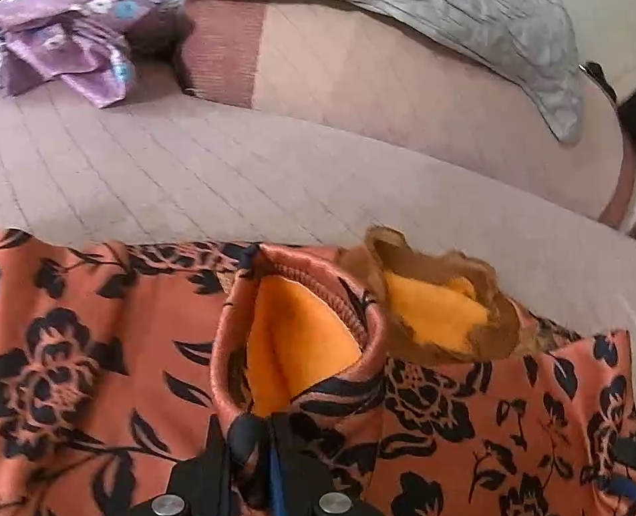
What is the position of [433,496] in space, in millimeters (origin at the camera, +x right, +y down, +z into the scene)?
(60, 109, 166)

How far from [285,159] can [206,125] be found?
0.088 metres

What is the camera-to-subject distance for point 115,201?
0.868 feet

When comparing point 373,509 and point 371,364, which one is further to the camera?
point 371,364

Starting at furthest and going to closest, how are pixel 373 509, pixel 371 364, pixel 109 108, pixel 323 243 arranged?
pixel 109 108 > pixel 323 243 > pixel 371 364 > pixel 373 509

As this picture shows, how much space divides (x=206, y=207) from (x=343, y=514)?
0.254 meters

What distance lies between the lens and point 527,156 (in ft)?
1.772

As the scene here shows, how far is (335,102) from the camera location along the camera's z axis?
47.9 cm

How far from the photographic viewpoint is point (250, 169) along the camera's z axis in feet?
1.128

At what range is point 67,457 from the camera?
0.437 ft

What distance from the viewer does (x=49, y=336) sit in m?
0.161

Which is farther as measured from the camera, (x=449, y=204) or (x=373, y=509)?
(x=449, y=204)

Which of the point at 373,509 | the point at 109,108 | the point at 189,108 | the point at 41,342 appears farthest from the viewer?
the point at 189,108

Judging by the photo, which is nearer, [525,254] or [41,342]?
[41,342]

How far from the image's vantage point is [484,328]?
27.7 cm

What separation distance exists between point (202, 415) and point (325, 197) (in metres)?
0.219

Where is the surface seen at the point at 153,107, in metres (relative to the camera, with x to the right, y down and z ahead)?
(-0.161, -0.161, 0.380)

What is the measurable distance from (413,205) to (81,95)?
0.349 meters

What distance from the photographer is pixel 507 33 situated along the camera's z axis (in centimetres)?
39.6

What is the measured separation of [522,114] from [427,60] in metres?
0.158

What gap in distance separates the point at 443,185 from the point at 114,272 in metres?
0.364

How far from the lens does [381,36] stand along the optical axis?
437 mm

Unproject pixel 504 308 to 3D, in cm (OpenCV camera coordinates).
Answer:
(14.7, 3.4, 29.7)
